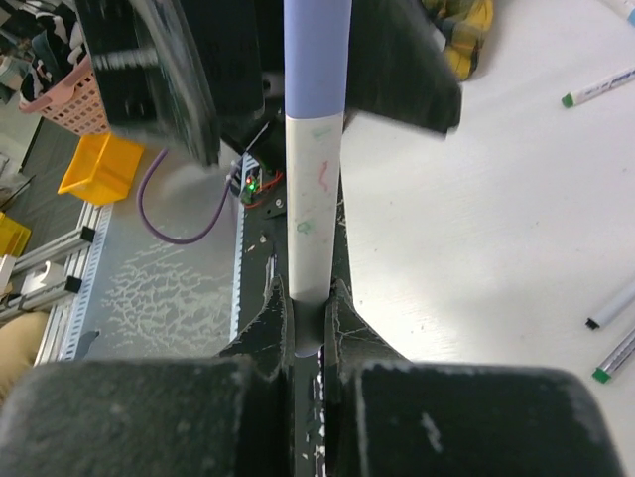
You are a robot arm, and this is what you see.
Q: Is the thin white pen barrel located at (618, 303) left or right of the robot hand?
A: right
Q: Along the approach vector, what's the offset from the TCP to the thin white pen barrel located at (618, 303)?
A: ~0.064 meters
Q: What's the fingertip-to-target distance if the target is the small green cap located at (600, 375)?
A: ~0.257 meters
